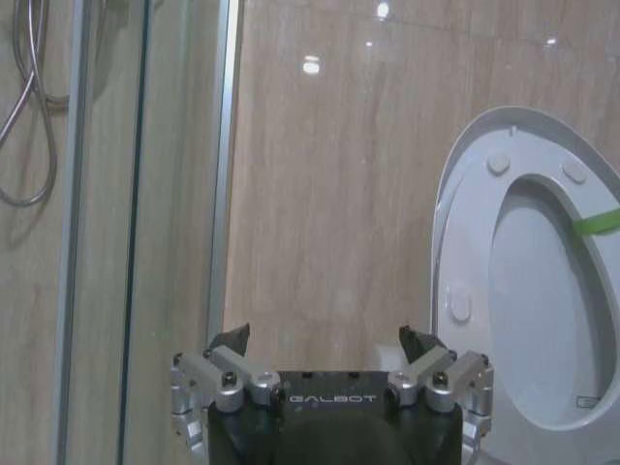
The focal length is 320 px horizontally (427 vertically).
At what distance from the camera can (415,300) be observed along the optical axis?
800mm

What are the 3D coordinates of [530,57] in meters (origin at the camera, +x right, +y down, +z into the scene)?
(0.580, -0.355, 0.826)

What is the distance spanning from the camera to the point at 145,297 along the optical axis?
0.50m

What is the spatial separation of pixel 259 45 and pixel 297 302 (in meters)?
0.51

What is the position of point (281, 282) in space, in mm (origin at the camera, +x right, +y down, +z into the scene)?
(-79, 89, 796)

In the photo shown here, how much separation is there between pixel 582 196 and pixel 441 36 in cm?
47.5

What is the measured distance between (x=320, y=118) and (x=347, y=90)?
3.54 inches

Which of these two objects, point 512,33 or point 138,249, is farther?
point 512,33

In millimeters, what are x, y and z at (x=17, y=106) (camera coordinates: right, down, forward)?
(-699, -230, 746)

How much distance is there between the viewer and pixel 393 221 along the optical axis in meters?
0.81

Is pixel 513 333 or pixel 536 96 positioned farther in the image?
pixel 536 96

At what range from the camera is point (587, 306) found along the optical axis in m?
0.51

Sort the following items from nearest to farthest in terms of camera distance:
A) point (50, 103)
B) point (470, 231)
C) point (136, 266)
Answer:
point (136, 266) < point (470, 231) < point (50, 103)

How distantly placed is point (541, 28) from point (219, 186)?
90.0 cm

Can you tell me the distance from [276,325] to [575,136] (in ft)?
2.21

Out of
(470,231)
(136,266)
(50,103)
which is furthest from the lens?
(50,103)

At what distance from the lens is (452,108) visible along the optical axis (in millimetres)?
817

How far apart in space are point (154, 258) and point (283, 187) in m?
0.36

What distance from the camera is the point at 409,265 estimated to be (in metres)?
0.80

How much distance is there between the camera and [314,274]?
2.616 feet

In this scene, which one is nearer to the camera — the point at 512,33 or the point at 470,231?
the point at 470,231

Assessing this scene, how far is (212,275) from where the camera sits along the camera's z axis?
2.504 feet

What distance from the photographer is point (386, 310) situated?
0.80 metres
